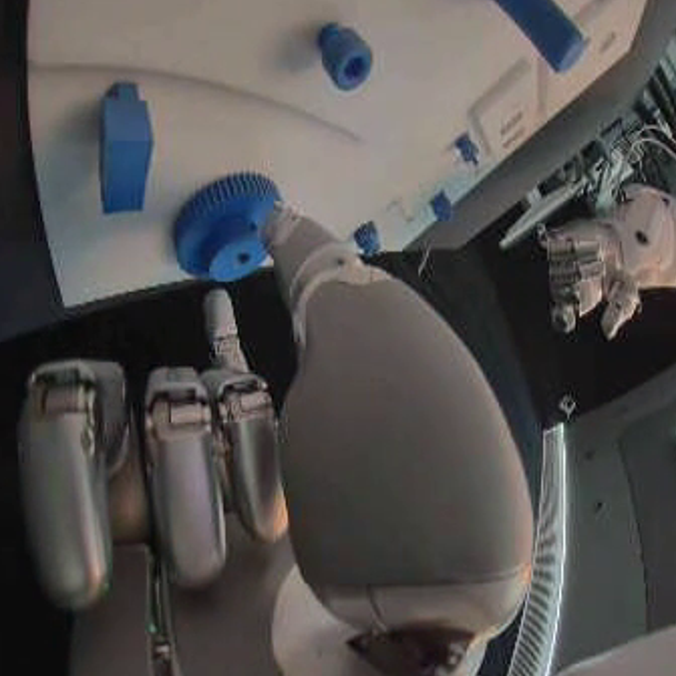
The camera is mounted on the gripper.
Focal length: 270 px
What is the depth value of the blue block @ column 125, row 147? Give it in mm. If something is missing from the image, reply "skip". 44
At which pixel can you see a blue gear, and how far away, in mm? If something is missing from the image, reply "skip". column 224, row 228, 114 mm
